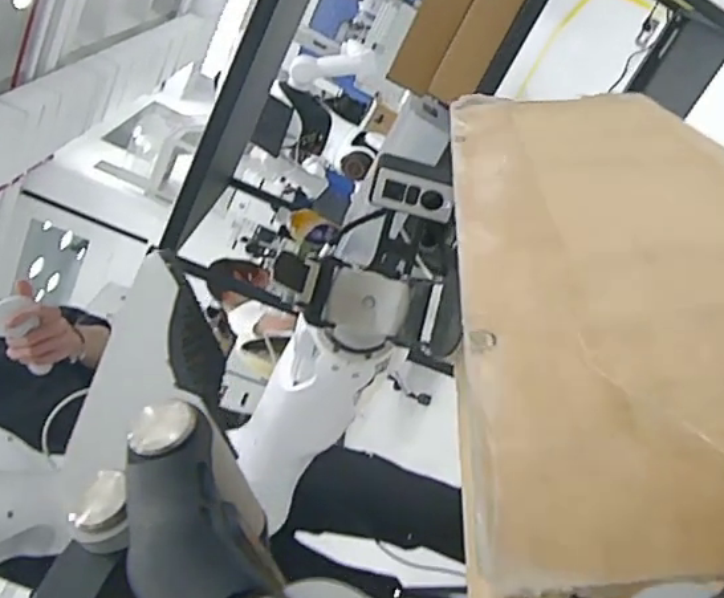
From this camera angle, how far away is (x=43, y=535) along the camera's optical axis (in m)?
0.690

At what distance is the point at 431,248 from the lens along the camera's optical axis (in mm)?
487

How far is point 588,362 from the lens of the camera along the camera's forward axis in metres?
0.140

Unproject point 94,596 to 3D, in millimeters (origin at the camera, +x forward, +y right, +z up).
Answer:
(86, -29, -33)

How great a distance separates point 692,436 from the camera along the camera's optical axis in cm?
11.9

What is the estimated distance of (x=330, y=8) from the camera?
3.987 metres

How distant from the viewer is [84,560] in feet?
0.295

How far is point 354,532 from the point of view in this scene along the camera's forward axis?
1188mm

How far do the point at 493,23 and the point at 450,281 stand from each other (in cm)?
59.8

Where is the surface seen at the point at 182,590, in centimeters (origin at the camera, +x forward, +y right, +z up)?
(7.6, -1.7, -2.9)

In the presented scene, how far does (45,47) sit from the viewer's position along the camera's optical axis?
5.435 m

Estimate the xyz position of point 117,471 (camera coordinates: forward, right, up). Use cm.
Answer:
(9.3, -2.9, -2.1)

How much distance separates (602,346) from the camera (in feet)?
0.471
